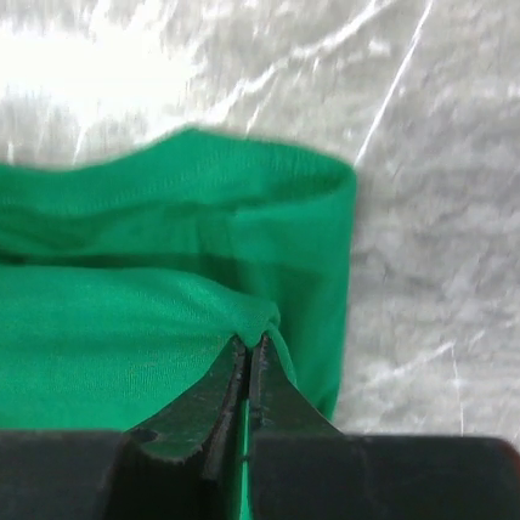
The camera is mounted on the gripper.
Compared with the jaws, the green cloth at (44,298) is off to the left.
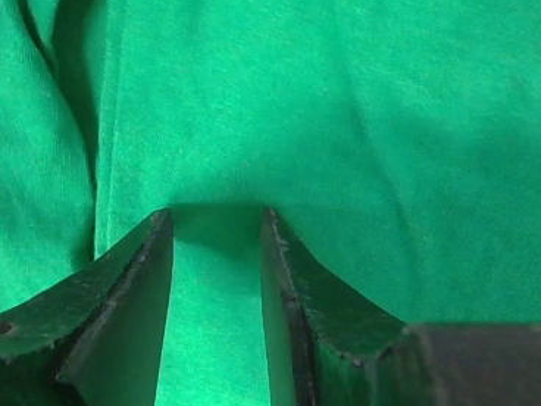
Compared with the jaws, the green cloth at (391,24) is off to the right.
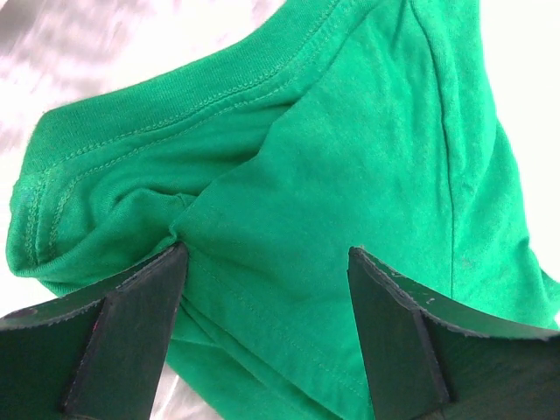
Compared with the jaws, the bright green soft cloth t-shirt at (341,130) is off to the right.
